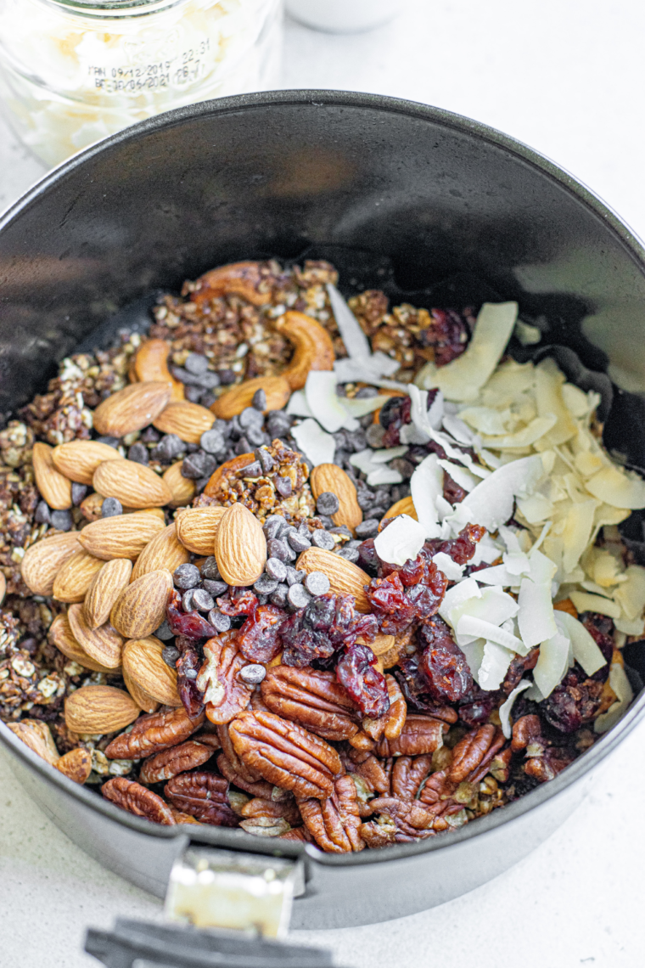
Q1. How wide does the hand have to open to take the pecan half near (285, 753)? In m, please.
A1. 0.017 m

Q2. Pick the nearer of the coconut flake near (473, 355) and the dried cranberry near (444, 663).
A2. the dried cranberry

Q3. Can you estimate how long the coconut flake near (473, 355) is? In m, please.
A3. 0.037 m

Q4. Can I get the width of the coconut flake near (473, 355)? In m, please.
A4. 0.011 m

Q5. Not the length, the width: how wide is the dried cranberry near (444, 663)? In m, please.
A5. 0.012 m

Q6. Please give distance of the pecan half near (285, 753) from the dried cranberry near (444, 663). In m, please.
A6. 0.052 m

